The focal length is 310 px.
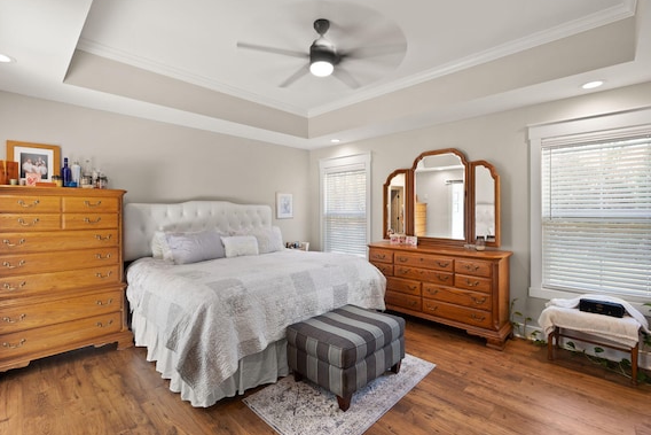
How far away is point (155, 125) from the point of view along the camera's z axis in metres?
3.77

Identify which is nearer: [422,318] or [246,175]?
[422,318]

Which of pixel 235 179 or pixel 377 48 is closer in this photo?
pixel 377 48

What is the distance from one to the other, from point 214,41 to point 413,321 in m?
3.75

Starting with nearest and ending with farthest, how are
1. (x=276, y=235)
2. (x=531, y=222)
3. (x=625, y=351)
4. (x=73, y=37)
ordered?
(x=73, y=37), (x=625, y=351), (x=531, y=222), (x=276, y=235)

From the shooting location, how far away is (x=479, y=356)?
3.03 m

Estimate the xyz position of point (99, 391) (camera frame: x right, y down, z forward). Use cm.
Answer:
(-173, 133, 239)

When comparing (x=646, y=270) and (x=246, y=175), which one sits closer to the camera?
(x=646, y=270)

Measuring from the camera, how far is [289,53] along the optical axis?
2639 millimetres

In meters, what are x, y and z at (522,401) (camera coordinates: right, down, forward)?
(1.43, 1.33, 2.33)

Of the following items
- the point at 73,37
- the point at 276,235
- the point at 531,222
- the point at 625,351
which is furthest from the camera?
the point at 276,235

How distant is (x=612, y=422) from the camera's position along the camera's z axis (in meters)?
2.11

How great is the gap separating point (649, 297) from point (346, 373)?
2.79m

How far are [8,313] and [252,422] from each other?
2186 mm

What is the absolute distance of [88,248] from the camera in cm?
288

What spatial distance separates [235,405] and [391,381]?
122cm

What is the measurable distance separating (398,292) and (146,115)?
366 centimetres

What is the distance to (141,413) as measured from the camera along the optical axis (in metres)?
2.15

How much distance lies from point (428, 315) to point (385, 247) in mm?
922

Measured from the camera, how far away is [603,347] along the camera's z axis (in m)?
2.94

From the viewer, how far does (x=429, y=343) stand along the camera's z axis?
3319 mm

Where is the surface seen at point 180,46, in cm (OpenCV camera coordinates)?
(-131, -154, 276)

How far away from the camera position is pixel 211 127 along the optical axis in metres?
4.12
